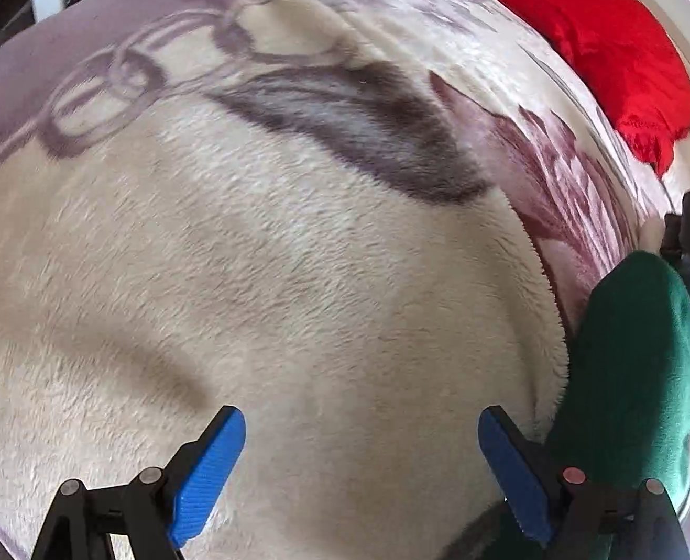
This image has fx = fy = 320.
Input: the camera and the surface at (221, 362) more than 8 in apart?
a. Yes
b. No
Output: b
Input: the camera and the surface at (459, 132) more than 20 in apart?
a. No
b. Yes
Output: a
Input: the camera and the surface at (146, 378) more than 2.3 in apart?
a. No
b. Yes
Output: b
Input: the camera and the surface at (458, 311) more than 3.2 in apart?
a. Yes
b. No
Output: a
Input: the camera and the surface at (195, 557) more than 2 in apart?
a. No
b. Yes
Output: b
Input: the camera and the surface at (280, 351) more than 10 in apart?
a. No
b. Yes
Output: a
